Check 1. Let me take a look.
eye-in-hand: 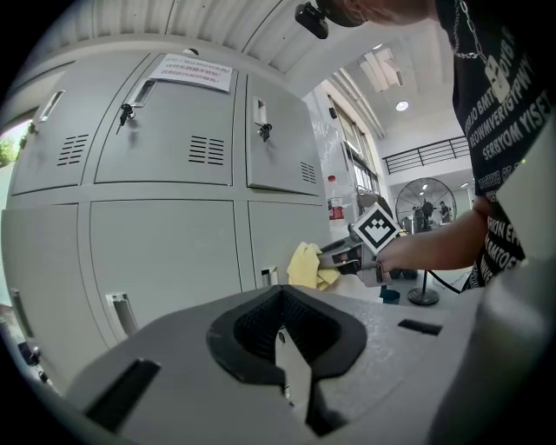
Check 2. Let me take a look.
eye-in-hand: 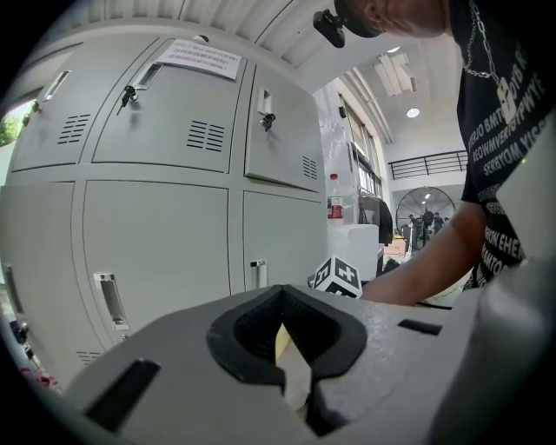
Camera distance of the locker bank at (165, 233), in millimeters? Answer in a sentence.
Looking through the camera, the locker bank at (165, 233) is about 172 millimetres away.
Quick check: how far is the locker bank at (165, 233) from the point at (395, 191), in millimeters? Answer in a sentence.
Taking depth into account, the locker bank at (165, 233) and the point at (395, 191) are 6272 millimetres apart.
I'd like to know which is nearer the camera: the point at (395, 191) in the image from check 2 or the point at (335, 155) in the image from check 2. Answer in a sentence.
Depth-wise, of the point at (395, 191) in the image from check 2 and the point at (335, 155) in the image from check 2, the nearer is the point at (335, 155) in the image from check 2.
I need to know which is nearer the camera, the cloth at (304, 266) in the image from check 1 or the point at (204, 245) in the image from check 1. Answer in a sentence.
When the cloth at (304, 266) in the image from check 1 and the point at (204, 245) in the image from check 1 are compared by distance to the camera, the closer is the point at (204, 245) in the image from check 1.
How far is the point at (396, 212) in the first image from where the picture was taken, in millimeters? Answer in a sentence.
The distance between the camera and the point at (396, 212) in the first image comes out to 4027 millimetres.
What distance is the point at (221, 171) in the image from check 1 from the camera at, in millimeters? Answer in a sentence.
Measured from the camera, the point at (221, 171) in the image from check 1 is 241 millimetres away.
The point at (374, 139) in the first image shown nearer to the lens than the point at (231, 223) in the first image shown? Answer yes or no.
no
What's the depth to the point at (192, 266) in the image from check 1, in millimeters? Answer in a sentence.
Looking through the camera, the point at (192, 266) in the image from check 1 is about 193 millimetres away.
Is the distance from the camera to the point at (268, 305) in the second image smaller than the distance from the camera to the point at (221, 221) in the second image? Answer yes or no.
yes
